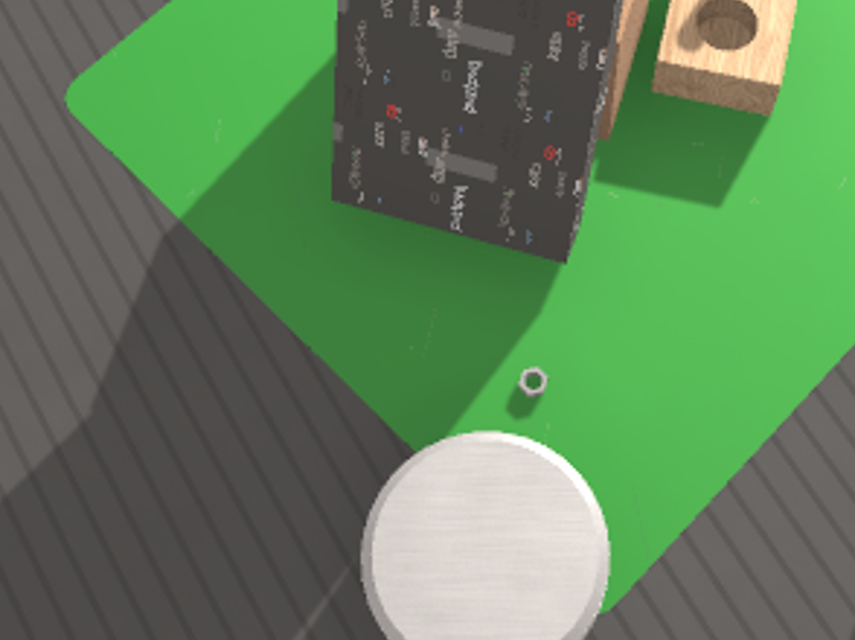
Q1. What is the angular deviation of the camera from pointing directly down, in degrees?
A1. 18 deg

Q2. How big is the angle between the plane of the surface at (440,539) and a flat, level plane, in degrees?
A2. 0 deg

